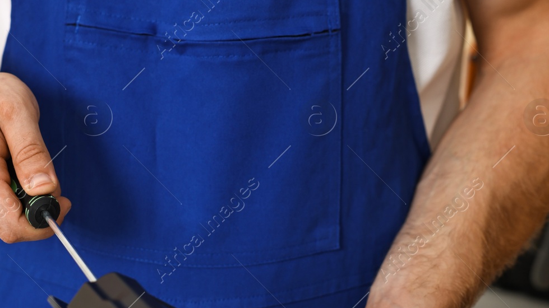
Please report the distance between the lens and the chest pocket. Use millimeters.
826
At what distance from the camera does the screwdriver appear, in millimeters?
719
